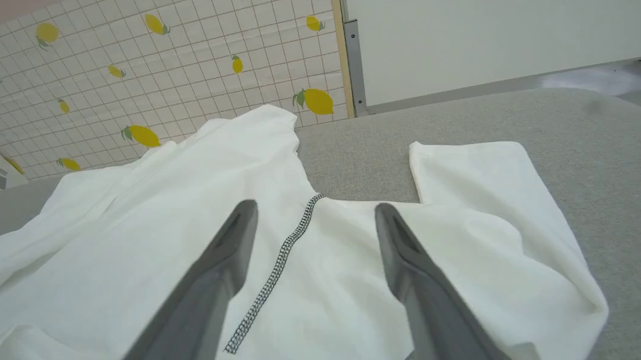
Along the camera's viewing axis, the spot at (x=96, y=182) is 332 mm out.
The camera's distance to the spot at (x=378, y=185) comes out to 264 mm.
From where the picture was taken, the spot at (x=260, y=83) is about 864 mm away.
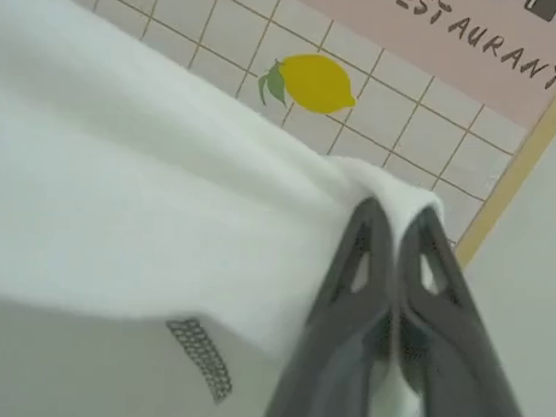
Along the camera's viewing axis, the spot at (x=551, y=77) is 460 mm out.
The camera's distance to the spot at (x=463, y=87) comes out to 484 mm.
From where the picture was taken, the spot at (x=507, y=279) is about 713 mm away.
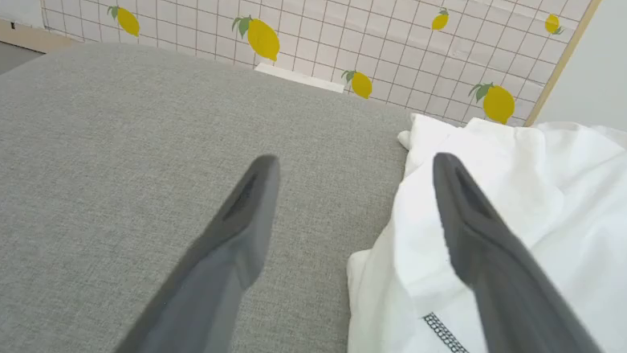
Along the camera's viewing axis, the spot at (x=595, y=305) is 248 mm out.
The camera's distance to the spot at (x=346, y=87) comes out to 979 mm.
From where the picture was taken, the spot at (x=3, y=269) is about 209 mm away.
